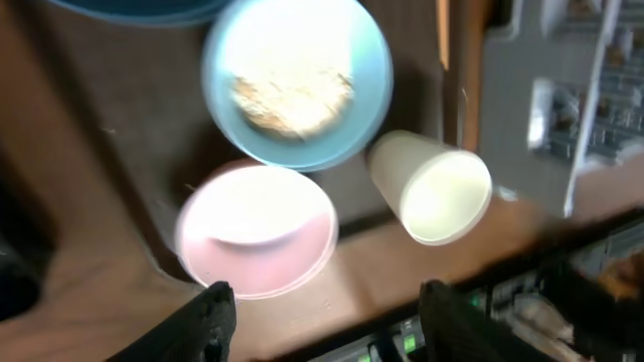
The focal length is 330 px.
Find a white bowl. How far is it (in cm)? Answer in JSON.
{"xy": [257, 231], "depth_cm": 29.8}
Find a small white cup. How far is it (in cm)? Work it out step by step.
Pixel: (433, 186)
Endpoints: (399, 130), (469, 230)
Size in pixels = √((469 - 399)² + (230 - 130)²) = 122 px
Actual size ≈ 10.3 cm
Distance = focal length · actual size / size in pixels = 330 · 10.3 / 122 = 27.9 cm
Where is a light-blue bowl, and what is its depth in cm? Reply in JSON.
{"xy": [297, 80], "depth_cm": 24.1}
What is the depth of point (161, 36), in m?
0.22
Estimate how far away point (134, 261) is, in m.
0.28
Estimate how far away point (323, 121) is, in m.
0.26
